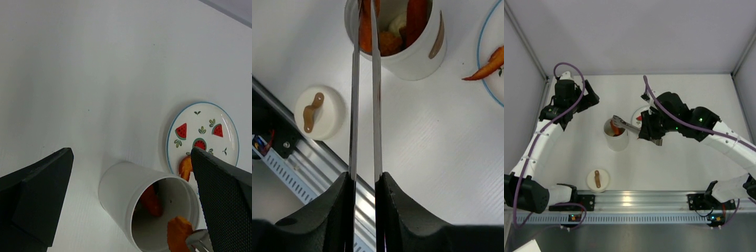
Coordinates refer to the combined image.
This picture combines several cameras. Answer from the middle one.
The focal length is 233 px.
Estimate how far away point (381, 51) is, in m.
0.33
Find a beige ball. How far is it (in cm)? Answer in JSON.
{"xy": [397, 24], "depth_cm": 34.3}
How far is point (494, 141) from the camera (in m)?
0.36
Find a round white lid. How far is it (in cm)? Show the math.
Location: (321, 112)
Edges: (305, 134), (334, 89)
Size in pixels = √((334 - 305)² + (134 - 89)²) = 54 px
Actual size ≈ 10.4 cm
Depth = focal length · actual size / size in pixels = 233 · 10.4 / 54 = 44.9 cm
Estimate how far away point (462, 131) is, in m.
0.37
